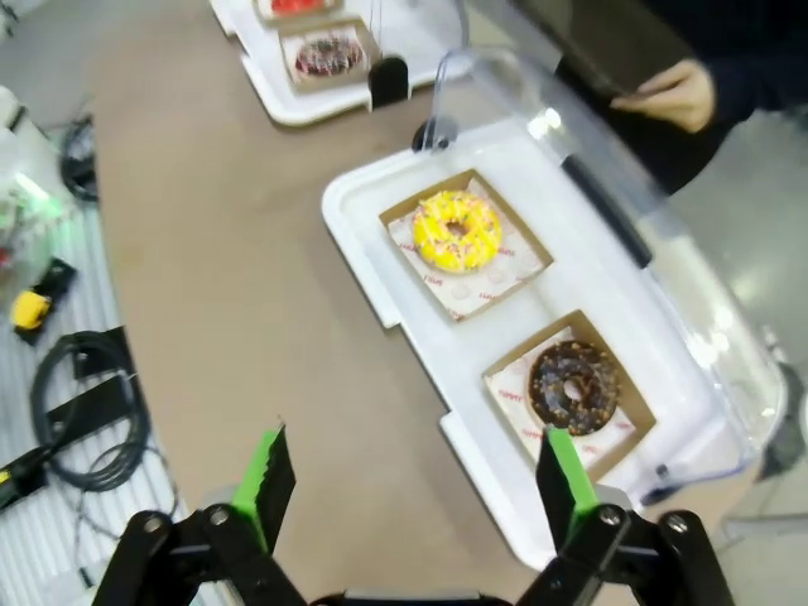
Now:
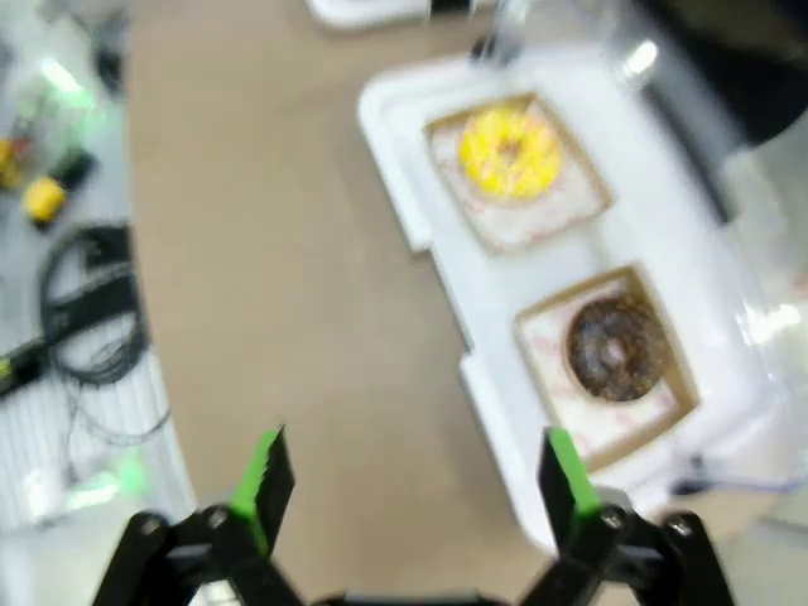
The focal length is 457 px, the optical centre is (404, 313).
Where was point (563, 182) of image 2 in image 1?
[507, 248]
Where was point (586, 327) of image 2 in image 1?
[543, 376]
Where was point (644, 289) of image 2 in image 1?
[588, 334]
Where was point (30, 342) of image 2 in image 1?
[30, 452]
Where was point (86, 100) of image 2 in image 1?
[58, 209]
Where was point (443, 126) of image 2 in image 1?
[398, 211]
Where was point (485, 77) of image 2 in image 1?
[428, 162]
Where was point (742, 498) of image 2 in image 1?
[715, 494]
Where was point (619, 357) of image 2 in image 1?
[575, 397]
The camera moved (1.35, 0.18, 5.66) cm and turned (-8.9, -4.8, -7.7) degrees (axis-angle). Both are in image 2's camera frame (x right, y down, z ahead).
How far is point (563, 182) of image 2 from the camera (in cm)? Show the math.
In image 1: (507, 248)
Lens distortion: too large to triangulate
Depth ≈ 40.1 cm
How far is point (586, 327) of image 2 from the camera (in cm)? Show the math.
In image 1: (543, 376)
Lens distortion: too large to triangulate
Depth ≈ 35.5 cm
